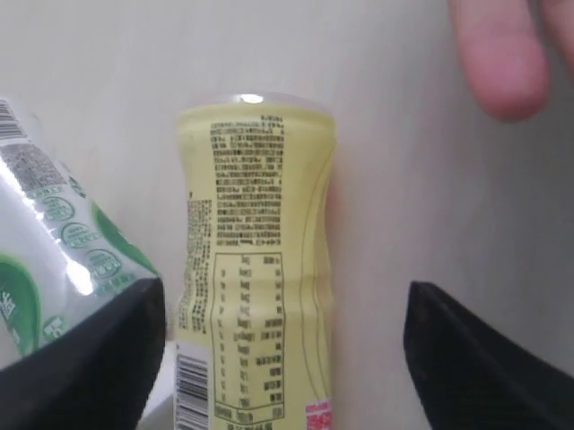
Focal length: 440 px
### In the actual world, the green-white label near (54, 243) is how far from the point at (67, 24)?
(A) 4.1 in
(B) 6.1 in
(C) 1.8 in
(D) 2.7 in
(B) 6.1 in

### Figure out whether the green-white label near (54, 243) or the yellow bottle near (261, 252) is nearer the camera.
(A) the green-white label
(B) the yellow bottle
(B) the yellow bottle

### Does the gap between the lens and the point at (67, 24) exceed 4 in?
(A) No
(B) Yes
(B) Yes

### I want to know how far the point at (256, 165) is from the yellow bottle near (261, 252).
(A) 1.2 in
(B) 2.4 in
(A) 1.2 in

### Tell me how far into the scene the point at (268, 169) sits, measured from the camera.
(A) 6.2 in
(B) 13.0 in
(A) 6.2 in

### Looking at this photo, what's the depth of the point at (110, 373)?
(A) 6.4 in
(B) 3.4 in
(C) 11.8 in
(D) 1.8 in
(B) 3.4 in

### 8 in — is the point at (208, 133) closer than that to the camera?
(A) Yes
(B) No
(A) Yes

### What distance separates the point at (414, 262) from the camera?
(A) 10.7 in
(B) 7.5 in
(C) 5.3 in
(B) 7.5 in

